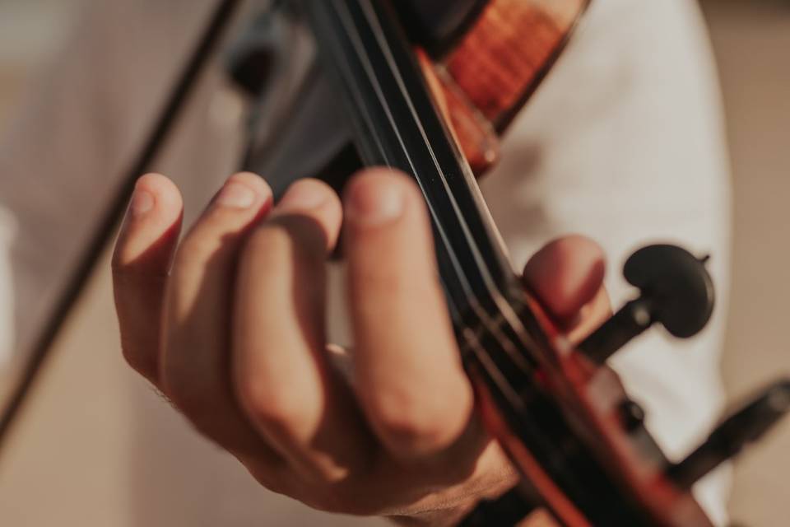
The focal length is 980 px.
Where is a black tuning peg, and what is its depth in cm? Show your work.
Position in the image: (657, 300)
Opposite edges: (585, 354), (705, 260)
Apparent size = sqrt((705 - 585)^2 + (354 - 260)^2) = 152 px
True size: about 3.2 cm
Depth = focal length * true size / apparent size = 980 * 3.2 / 152 = 20.6 cm
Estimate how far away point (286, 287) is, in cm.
20.4
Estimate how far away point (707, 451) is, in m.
0.183
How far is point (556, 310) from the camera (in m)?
0.220
